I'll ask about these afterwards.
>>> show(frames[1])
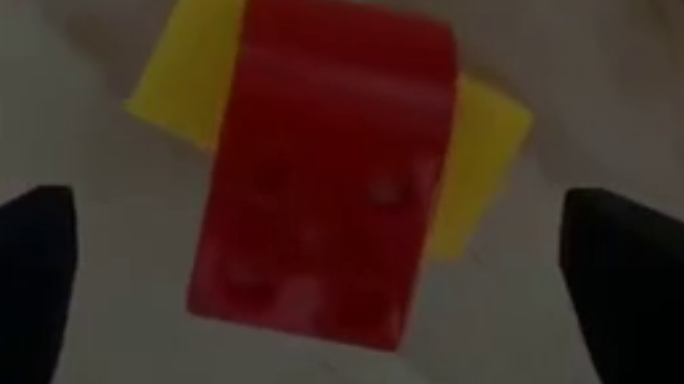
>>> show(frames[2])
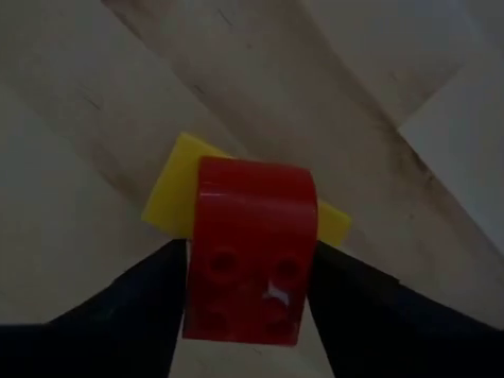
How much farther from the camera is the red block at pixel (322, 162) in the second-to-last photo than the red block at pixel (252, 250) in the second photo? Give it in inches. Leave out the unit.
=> 1.2
